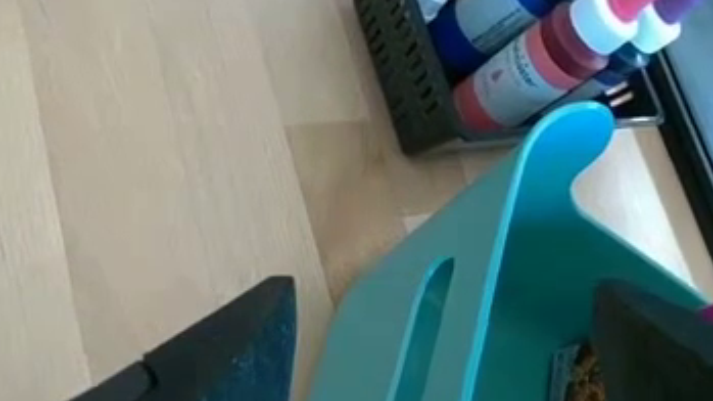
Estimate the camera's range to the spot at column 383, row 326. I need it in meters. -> About 0.216 m.
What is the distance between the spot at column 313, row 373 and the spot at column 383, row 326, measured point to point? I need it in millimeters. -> About 49 mm.
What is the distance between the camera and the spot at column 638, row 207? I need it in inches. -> About 15.9 in.
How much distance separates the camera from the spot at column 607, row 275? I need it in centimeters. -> About 27.5 cm.
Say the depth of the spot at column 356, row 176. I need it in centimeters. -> About 29.6 cm.
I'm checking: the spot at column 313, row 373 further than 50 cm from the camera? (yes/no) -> No.
